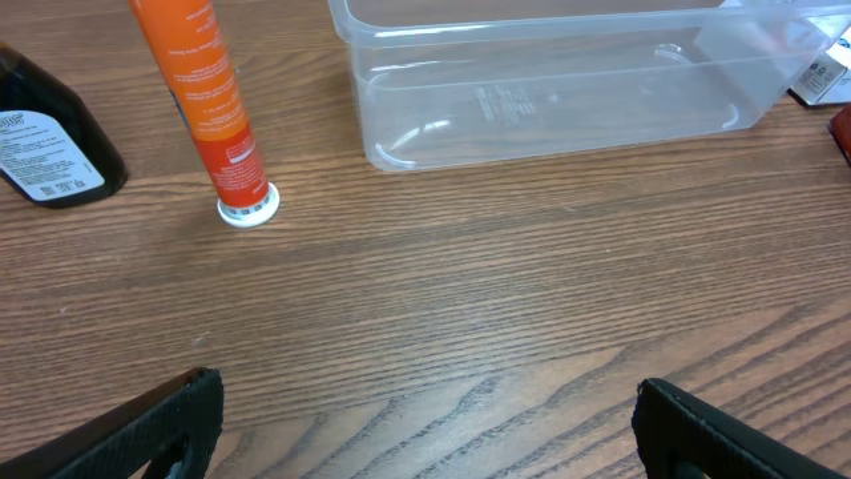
Tool tip moves 5 centimetres along its heading. Still short of the orange tube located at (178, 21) afterwards?

yes

Does the container located at (497, 79) lie on the left-hand or right-hand side of the gripper?

right

How far is the small dark bottle from where the fingertips are?

~24.4 centimetres

Estimate depth: the white cap.

~23.9 centimetres

